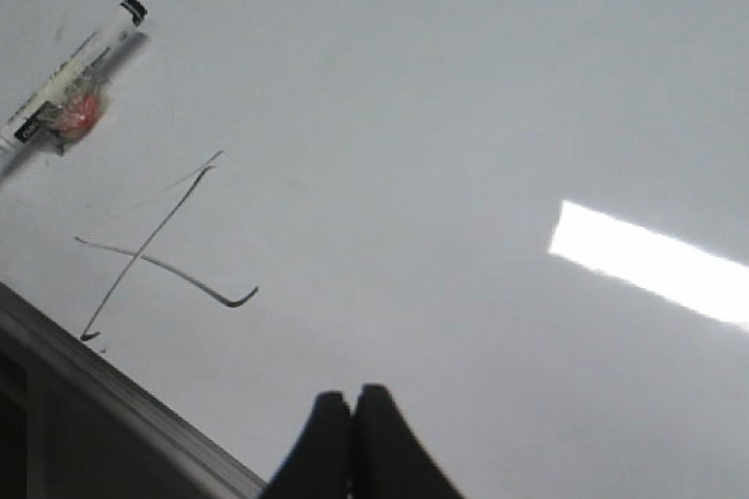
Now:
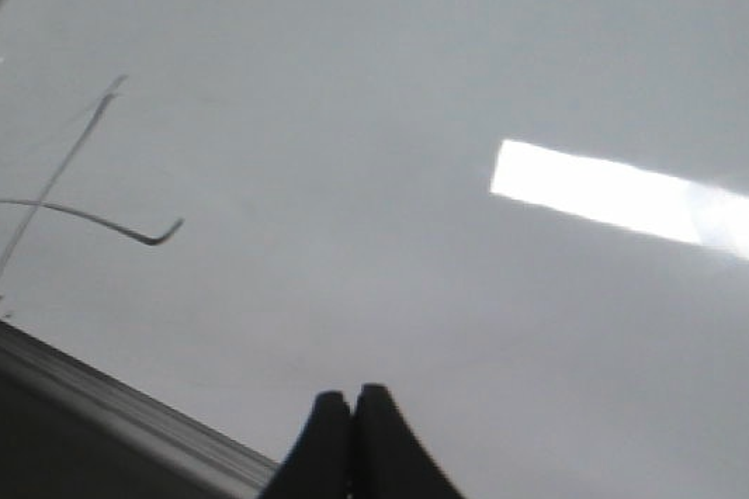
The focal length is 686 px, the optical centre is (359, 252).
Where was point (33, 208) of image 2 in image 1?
[132, 258]
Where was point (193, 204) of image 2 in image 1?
[269, 274]
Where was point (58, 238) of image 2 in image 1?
[151, 288]
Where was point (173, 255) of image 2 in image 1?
[248, 317]
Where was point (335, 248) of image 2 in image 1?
[389, 331]
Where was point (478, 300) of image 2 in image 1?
[510, 397]
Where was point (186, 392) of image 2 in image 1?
[246, 442]
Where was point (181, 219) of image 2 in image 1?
[258, 287]
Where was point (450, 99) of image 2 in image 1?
[505, 210]
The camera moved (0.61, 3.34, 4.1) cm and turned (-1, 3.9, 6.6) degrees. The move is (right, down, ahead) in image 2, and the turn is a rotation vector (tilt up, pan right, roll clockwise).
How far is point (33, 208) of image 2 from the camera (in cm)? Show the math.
In image 1: (132, 258)
Lens distortion: small
Without the rotation = (132, 258) rotated by (1, -3.9, -6.6) degrees = (81, 275)
Disparity in y = 275 - 208 = 67 px
Pixels from centre = 275 - 252 = 23 px
Depth = (focal length × move down - pixels from centre × move ahead) / disparity = (686 × 3.34 - 23 × 4.1) / 67 = (2291.24 - 94.3) / 67 = 2196.94 / 67 = 32.8 cm
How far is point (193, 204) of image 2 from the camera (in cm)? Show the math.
In image 1: (269, 274)
Lens distortion: small
Without the rotation = (269, 274) rotated by (1, -3.9, -6.6) degrees = (224, 275)
Disparity in y = 275 - 204 = 71 px
Pixels from centre = 275 - 252 = 23 px
Depth = (focal length × move down - pixels from centre × move ahead) / disparity = (686 × 3.34 - 23 × 4.1) / 71 = (2291.24 - 94.3) / 71 = 2196.94 / 71 = 30.9 cm
